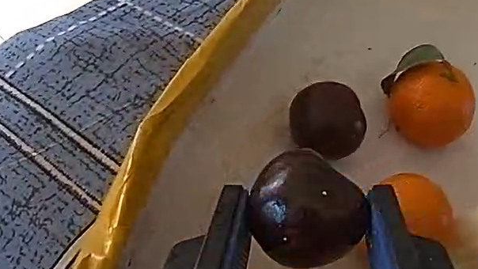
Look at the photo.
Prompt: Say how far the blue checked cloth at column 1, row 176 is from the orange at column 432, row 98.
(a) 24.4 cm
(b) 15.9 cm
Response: (b)

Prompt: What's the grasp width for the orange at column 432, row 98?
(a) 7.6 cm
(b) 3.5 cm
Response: (b)

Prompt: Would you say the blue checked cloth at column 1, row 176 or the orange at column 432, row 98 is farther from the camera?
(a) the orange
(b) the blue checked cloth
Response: (a)

